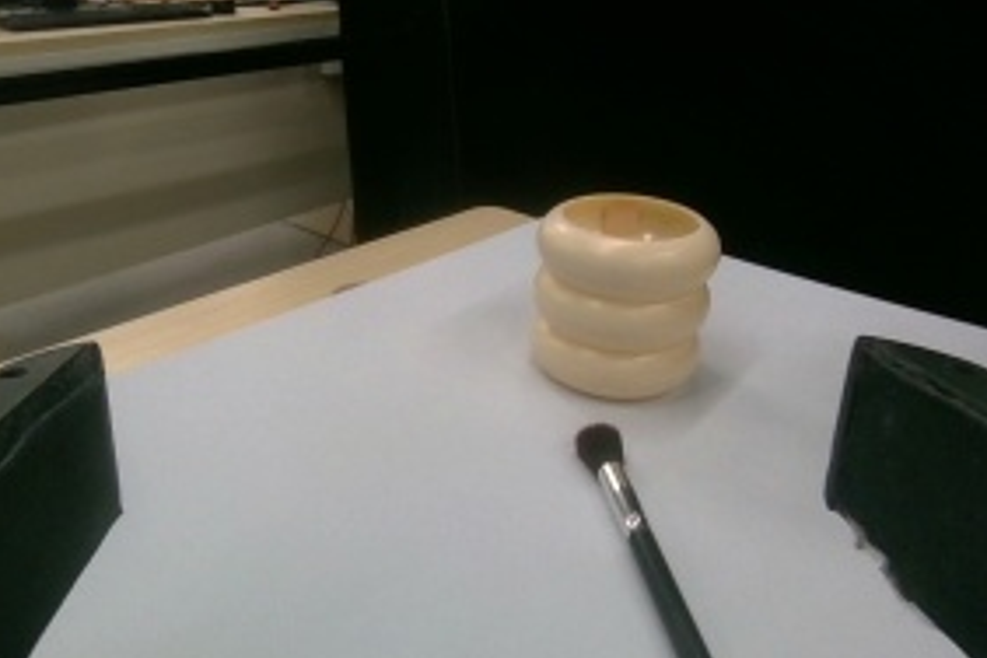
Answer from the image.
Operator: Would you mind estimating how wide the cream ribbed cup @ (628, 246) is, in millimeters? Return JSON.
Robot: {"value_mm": 96}
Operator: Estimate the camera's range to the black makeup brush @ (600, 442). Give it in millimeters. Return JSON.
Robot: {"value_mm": 386}
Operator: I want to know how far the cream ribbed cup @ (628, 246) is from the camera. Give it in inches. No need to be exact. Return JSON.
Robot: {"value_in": 16}
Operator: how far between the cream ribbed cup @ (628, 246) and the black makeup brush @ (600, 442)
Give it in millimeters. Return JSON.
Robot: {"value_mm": 105}
